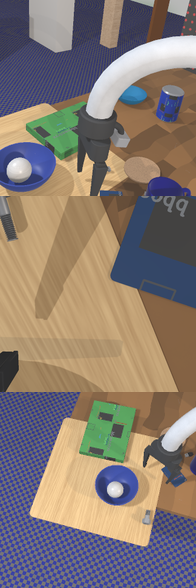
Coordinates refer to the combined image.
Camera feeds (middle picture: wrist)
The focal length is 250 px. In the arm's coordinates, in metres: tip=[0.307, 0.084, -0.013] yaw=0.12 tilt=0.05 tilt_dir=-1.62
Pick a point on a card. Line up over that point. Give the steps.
Card: at (195, 256)
Spot straight below the gripper: (107, 343)
Offset right in the image ≈ 0.045 m
Offset up in the image ≈ 0.052 m
Image right, in the arm's axes = (cos(yaw), sin(yaw)) = (cos(0.12), sin(0.12)) = (0.993, 0.120)
Image up, in the arm's axes = (-sin(yaw), cos(yaw)) = (-0.120, 0.993)
Move = offset right × image right + offset up × image up = 0.045 × (0.993, 0.120) + 0.052 × (-0.120, 0.993) = (0.038, 0.057) m
Target = tip + move = (0.307, 0.084) + (0.038, 0.057) = (0.345, 0.141) m
Length of the move = √(0.038² + 0.057²) = 0.069 m
Already lined up (within 0.02 m)? 0.069 ≥ 0.02, so no
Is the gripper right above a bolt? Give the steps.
Bolt: at (4, 215)
Spot straight below the gripper: (107, 343)
Offset right in the image ≈ -0.054 m
Offset up in the image ≈ 0.070 m
Image right, in the arm's axes = (cos(yaw), sin(yaw)) = (cos(0.12), sin(0.12)) = (0.993, 0.120)
Image up, in the arm's axes = (-sin(yaw), cos(yaw)) = (-0.120, 0.993)
Move = offset right × image right + offset up × image up = -0.054 × (0.993, 0.120) + 0.070 × (-0.120, 0.993) = (-0.062, 0.063) m
Target = tip + move = (0.307, 0.084) + (-0.062, 0.063) = (0.245, 0.147) m
Length of the move = √((-0.062)² + 0.063²) = 0.088 m
Lined up (within 0.02 m)? 0.088 ≥ 0.02, so no
